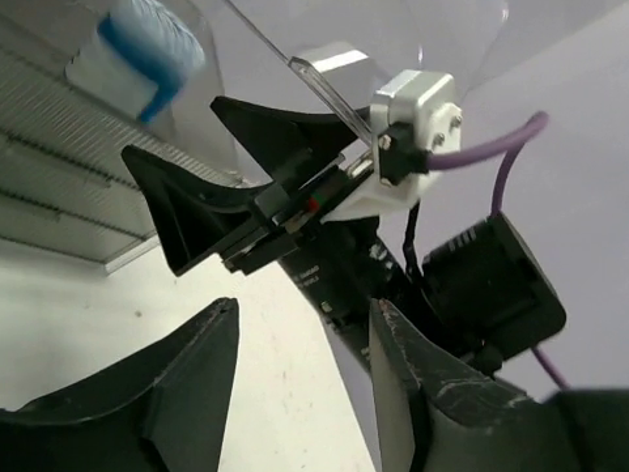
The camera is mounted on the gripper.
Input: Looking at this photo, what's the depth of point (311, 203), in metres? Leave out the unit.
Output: 0.253
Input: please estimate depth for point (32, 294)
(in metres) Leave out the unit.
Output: 0.380
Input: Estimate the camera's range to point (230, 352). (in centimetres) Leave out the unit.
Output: 14.3
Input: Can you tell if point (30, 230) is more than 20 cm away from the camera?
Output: yes
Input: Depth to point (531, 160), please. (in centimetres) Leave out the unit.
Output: 75.3
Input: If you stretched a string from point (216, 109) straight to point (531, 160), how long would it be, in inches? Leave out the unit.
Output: 22.2
